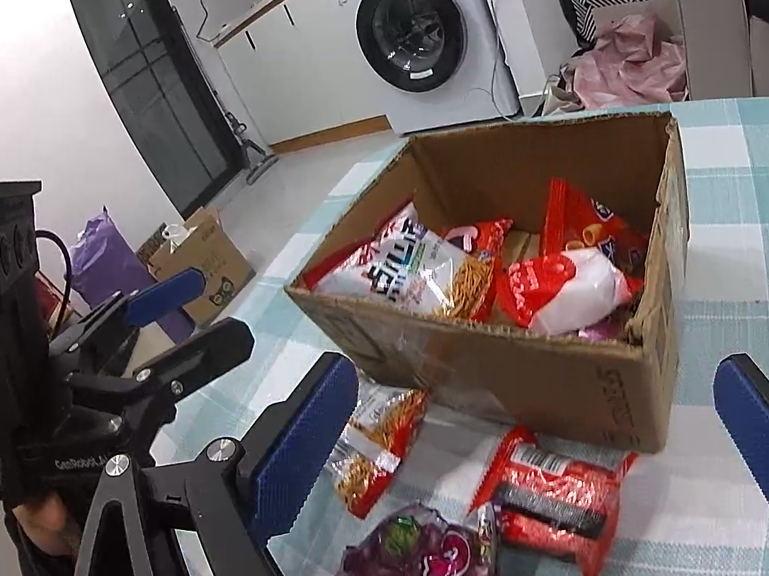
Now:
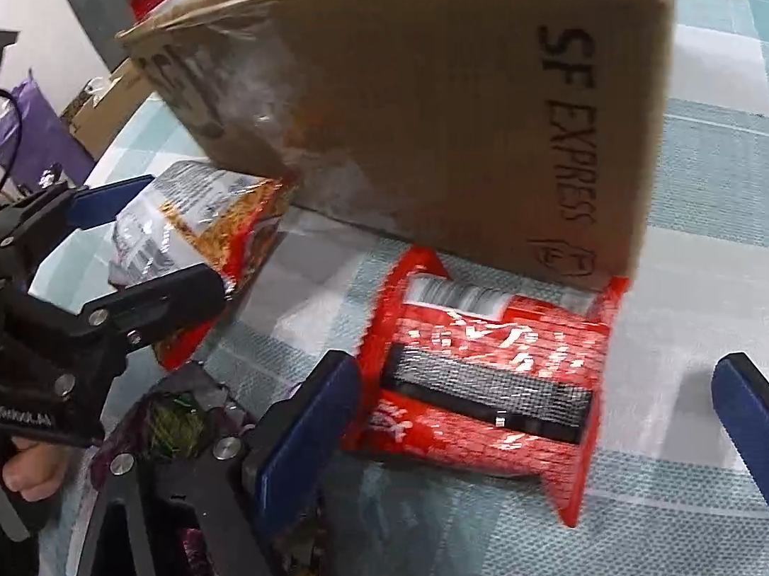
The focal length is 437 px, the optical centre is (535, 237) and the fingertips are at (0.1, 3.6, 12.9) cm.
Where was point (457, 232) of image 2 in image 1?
[548, 423]
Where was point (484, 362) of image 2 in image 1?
[552, 496]
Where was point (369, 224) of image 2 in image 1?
[496, 420]
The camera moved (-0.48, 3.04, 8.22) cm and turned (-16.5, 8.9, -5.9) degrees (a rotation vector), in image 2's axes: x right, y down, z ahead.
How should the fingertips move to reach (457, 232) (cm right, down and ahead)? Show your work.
Match in image 1: (548, 423)
Lens distortion: too large to triangulate
Estimated depth ≈ 11.4 cm
Right of the camera = (x - centre x) · depth / focal length = (457 - 535) · 11.4 / 437 = -2.0 cm
Down from the camera = (y - centre y) · depth / focal length = (232 - 237) · 11.4 / 437 = -0.1 cm
Offset = (right, down, depth) - fingertips = (-2.0, -0.1, 11.4) - (0.1, 3.6, 12.9) = (-2.1, -3.7, -1.5) cm
Between the fingers? no
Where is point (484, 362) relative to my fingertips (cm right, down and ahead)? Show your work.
Match in image 1: (552, 496)
Lens distortion: too large to triangulate
Estimated depth ≈ 9.6 cm
Right of the camera = (x - centre x) · depth / focal length = (484 - 535) · 9.6 / 437 = -1.1 cm
Down from the camera = (y - centre y) · depth / focal length = (362 - 237) · 9.6 / 437 = 2.7 cm
Offset = (right, down, depth) - fingertips = (-1.1, 2.7, 9.6) - (0.1, 3.6, 12.9) = (-1.2, -0.9, -3.3) cm
Between the fingers? maybe
